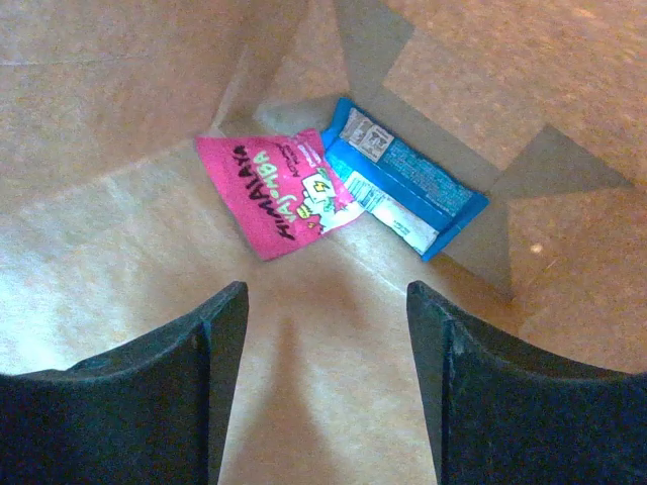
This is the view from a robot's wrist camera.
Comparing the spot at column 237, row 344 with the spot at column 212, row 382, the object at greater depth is the spot at column 237, row 344.
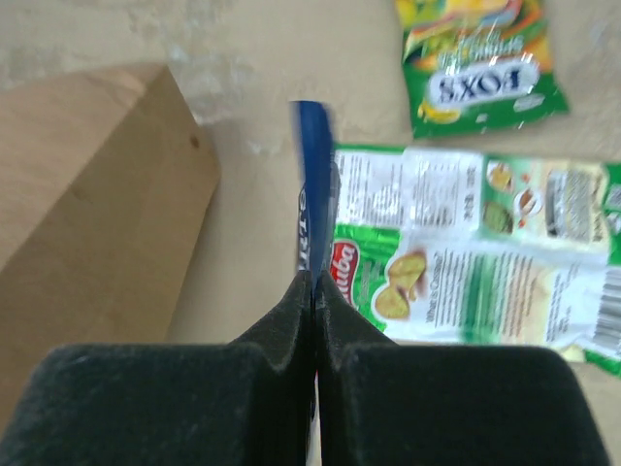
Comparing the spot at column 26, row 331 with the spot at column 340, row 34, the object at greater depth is the spot at column 340, row 34.
